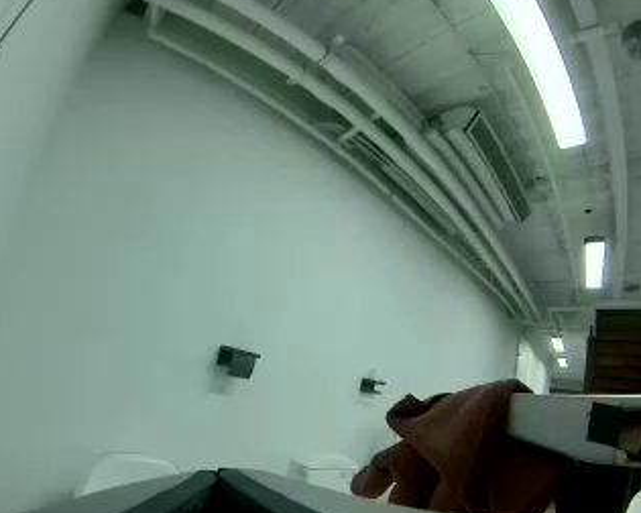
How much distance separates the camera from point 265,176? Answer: Roughly 168 centimetres.
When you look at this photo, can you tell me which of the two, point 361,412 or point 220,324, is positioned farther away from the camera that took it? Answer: Point 361,412.
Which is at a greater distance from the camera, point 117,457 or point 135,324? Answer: Point 135,324.
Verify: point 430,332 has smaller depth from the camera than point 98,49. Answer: No.
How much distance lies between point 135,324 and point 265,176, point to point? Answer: Roughly 104 centimetres.
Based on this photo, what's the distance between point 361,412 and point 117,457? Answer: Roughly 167 centimetres.
